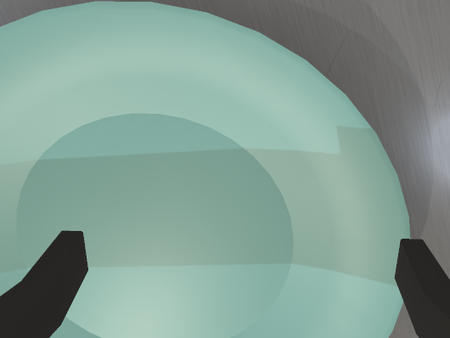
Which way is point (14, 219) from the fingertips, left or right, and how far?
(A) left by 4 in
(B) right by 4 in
A
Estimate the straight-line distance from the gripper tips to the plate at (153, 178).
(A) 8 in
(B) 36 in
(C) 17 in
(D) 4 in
D
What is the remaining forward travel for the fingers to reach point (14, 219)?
3 in
